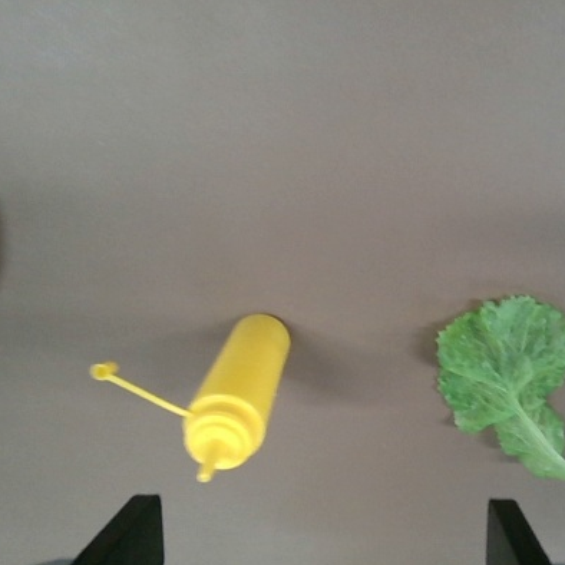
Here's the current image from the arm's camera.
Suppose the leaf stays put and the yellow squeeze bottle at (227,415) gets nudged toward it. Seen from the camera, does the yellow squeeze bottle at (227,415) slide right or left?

right

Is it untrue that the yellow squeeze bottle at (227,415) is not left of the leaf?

yes

